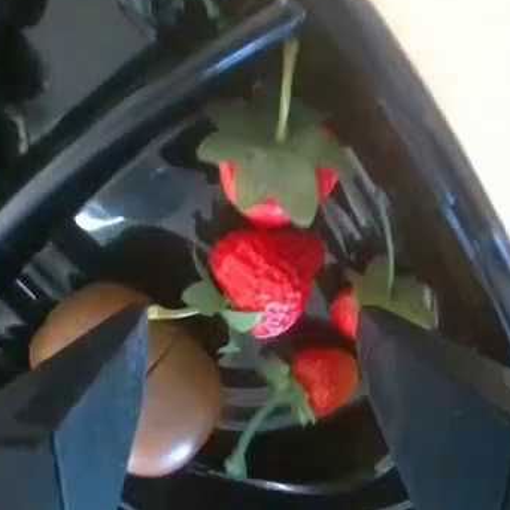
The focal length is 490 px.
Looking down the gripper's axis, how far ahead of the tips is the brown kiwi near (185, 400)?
around 0.9 in
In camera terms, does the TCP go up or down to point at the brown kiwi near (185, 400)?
down
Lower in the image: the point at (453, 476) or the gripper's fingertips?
the point at (453, 476)
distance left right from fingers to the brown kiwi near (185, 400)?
left 0.8 in
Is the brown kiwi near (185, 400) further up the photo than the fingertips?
no
